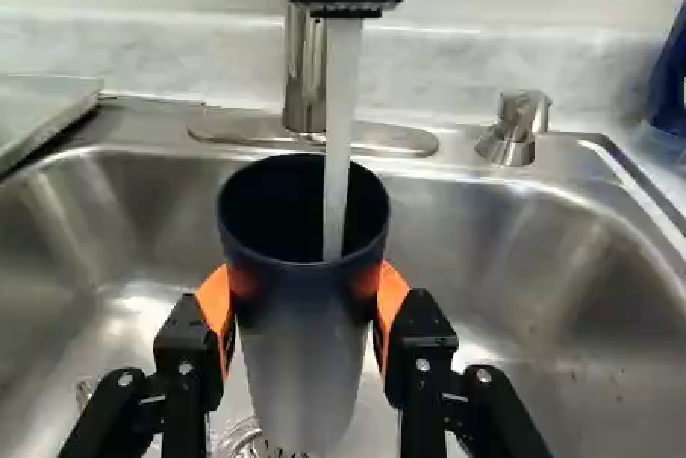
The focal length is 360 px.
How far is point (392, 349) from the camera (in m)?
0.132
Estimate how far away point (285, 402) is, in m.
0.168
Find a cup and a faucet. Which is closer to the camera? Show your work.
Cup: pixel (305, 308), depth ≈ 12.8 cm
Faucet: pixel (506, 144), depth ≈ 34.1 cm
Compare the depths: 12.8 < 34.1
Closer: cup
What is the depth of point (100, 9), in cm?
42.9
